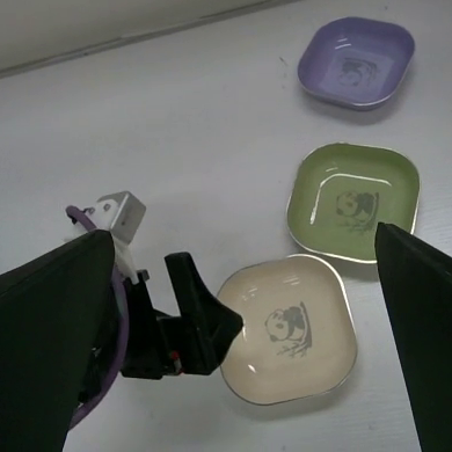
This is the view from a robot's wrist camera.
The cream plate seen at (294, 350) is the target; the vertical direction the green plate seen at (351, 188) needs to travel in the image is down.
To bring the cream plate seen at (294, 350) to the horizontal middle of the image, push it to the left.
